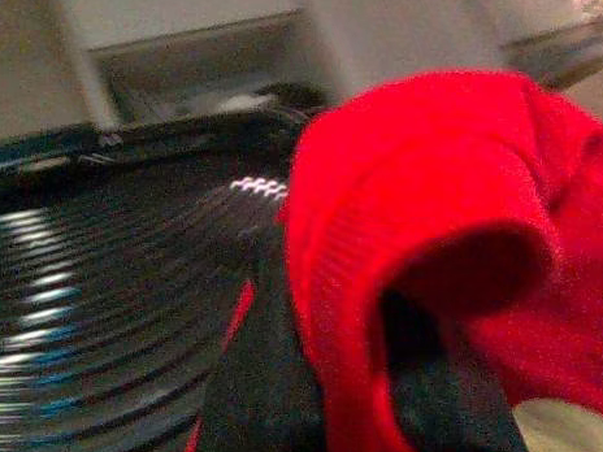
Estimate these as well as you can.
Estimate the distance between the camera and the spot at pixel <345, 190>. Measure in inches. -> ~2.5 inches
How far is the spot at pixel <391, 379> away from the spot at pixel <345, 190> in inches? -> ~0.9 inches
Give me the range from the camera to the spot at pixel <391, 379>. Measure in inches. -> ~2.4 inches
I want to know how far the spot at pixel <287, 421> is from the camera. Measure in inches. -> ~2.3 inches
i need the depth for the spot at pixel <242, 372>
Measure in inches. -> ~2.6 inches
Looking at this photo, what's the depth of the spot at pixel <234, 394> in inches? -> ~2.5 inches
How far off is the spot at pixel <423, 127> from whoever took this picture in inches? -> ~2.5 inches
